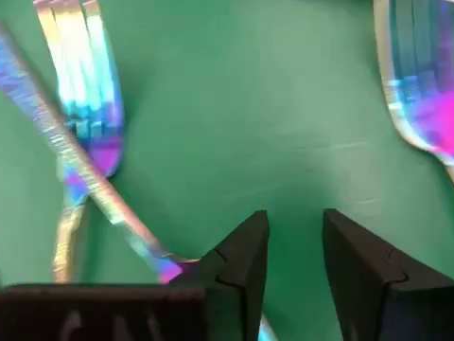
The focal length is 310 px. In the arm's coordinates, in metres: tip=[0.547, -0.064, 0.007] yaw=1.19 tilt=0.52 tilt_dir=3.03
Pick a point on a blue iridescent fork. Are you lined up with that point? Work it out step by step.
Blue iridescent fork: at (431, 115)
Where the gripper would land: (290, 223)
Offset right in the image ≈ 0.050 m
Offset up in the image ≈ 0.038 m
Image right, in the arm's axes = (cos(yaw), sin(yaw)) = (cos(1.19), sin(1.19)) = (0.372, 0.928)
Image up, in the arm's axes = (-sin(yaw), cos(yaw)) = (-0.928, 0.372)
Move = offset right × image right + offset up × image up = 0.050 × (0.372, 0.928) + 0.038 × (-0.928, 0.372) = (-0.017, 0.061) m
New position = tip + move = (0.547, -0.064) + (-0.017, 0.061) = (0.530, -0.003) m
Length of the move = √((-0.017)² + 0.061²) = 0.063 m
Lined up (within 0.02 m)? 0.063 ≥ 0.02, so no
